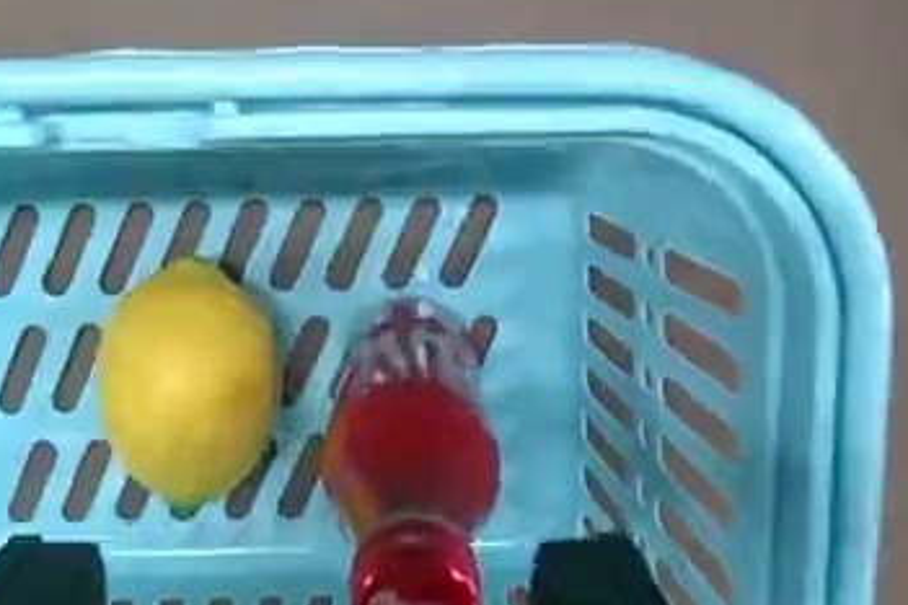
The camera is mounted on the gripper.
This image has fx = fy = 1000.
the larger yellow fruit at (187, 350) breadth (centimetres) = 7
